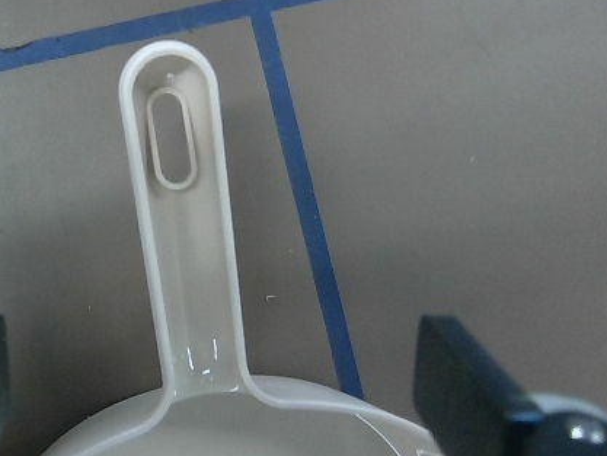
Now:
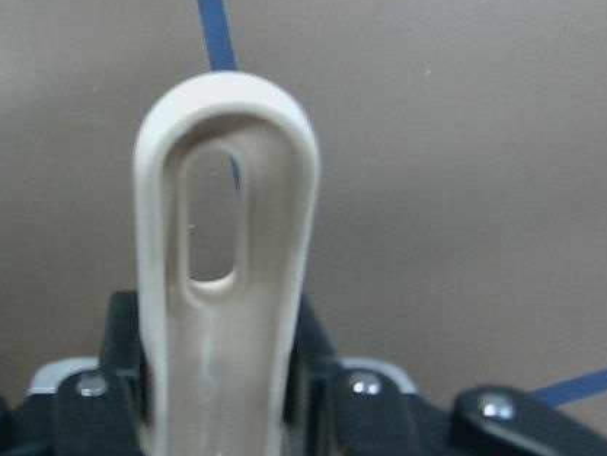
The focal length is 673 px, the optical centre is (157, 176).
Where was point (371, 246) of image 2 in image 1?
[432, 311]
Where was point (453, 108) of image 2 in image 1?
[498, 188]
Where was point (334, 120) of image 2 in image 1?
[393, 201]
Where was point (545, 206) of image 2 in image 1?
[587, 272]
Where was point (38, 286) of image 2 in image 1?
[146, 348]
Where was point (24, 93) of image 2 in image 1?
[132, 187]
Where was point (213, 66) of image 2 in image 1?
[287, 159]
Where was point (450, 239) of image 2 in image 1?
[503, 303]
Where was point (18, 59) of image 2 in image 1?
[127, 158]
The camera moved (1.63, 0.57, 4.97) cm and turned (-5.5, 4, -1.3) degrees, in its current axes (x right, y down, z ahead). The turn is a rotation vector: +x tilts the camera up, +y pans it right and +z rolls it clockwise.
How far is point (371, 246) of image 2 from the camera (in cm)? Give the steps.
Same point in image 1: (432, 311)
Lens distortion: small
With the camera's turn undone = (432, 311) rotated by (5.5, -4, 1.3) degrees = (373, 248)
Shift in x = 373 − 371 = 2 px, too small to triangulate
Depth ≈ 25.9 cm
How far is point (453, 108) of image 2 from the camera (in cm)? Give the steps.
Same point in image 1: (498, 188)
Lens distortion: small
With the camera's turn undone = (498, 188) rotated by (5.5, -4, 1.3) degrees = (442, 131)
Shift in y = 131 − 108 = 23 px
Pixels from centre = 131 − 176 = -45 px
Depth = (focal length × move down − pixels from centre × move ahead) / shift = (673 × 0.57 − (-45) × 4.97) / 23 = (383.61 − (-223.65)) / 23 = 607.26 / 23 = 26.4 cm
